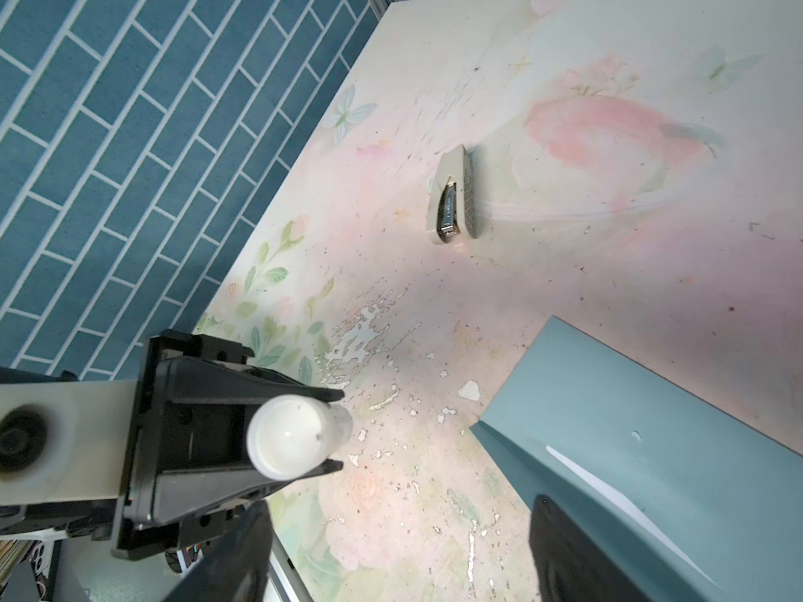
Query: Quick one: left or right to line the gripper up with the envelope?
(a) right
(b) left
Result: (a)
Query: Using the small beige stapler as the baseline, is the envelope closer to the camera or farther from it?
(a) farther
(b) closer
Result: (b)
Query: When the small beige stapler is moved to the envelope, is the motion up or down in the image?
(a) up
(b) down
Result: (b)
